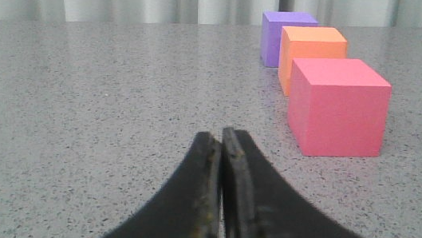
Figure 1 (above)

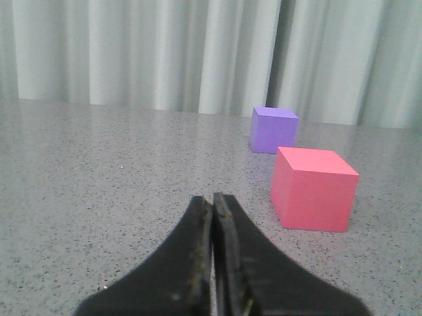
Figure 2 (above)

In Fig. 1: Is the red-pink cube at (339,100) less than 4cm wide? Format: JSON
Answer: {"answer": false}
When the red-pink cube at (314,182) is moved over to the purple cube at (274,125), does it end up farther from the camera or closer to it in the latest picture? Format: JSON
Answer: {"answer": "farther"}
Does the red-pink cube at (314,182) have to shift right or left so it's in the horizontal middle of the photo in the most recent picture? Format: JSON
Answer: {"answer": "left"}
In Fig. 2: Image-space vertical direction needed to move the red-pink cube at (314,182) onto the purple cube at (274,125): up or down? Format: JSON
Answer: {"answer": "up"}
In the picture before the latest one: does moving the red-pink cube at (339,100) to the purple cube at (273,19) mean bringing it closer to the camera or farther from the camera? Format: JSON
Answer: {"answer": "farther"}
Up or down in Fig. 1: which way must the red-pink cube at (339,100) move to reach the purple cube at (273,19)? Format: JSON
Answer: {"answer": "up"}
